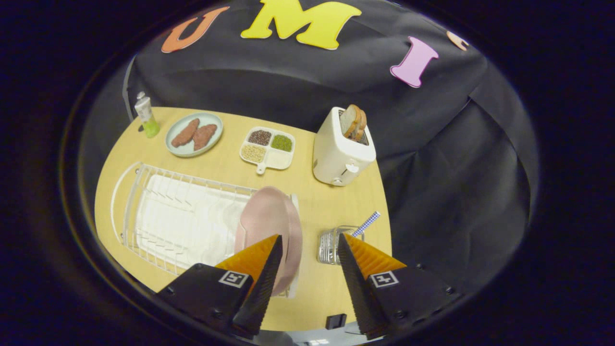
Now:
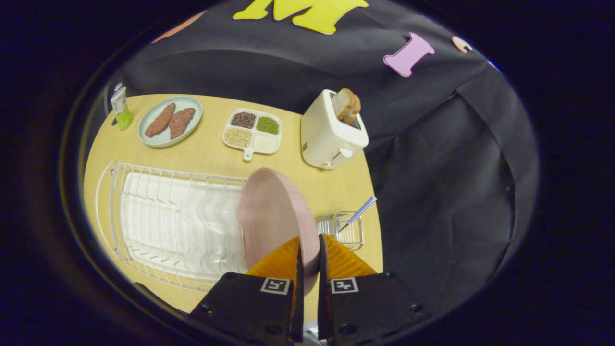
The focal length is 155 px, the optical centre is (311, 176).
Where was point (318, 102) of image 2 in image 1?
[328, 120]
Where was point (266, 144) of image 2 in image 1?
[279, 160]
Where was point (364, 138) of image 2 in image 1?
[372, 153]
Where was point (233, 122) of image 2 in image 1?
[250, 139]
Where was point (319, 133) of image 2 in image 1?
[327, 150]
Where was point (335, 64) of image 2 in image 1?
[344, 81]
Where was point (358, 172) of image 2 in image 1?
[373, 189]
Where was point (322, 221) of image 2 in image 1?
[324, 235]
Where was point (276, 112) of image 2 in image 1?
[290, 131]
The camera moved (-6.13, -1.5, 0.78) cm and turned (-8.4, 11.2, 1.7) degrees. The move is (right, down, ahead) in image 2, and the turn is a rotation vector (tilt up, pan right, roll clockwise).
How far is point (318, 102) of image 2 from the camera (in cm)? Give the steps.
Match in image 1: (328, 120)
Lens distortion: too large to triangulate
Depth by eye ≈ 40.9 cm
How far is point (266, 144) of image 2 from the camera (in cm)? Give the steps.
Match in image 1: (279, 160)
Lens distortion: too large to triangulate
Depth by eye ≈ 42.2 cm
